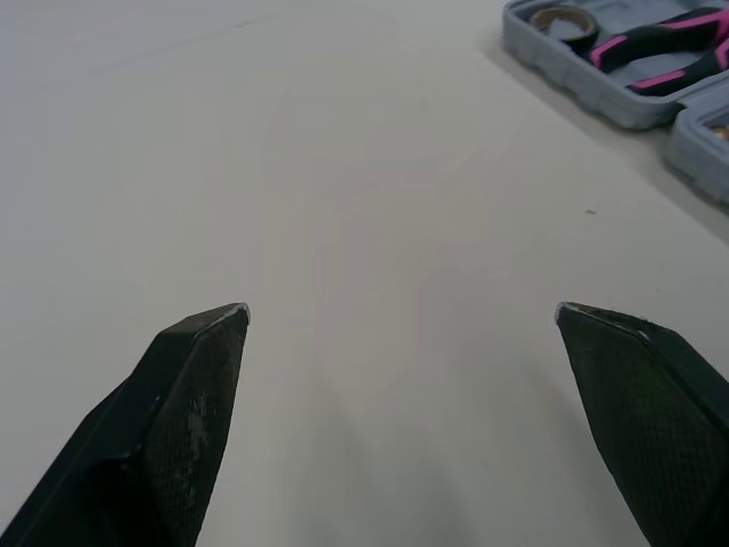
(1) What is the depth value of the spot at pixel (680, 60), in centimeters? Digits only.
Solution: 24.8
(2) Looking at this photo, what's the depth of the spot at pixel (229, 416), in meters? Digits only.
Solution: 0.087
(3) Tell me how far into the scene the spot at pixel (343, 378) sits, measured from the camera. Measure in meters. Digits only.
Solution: 0.150
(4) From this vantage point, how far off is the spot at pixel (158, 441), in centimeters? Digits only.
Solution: 5.7
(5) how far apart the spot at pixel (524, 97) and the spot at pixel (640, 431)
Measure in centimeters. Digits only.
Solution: 22.2
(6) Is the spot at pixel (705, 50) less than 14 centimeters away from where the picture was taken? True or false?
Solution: False
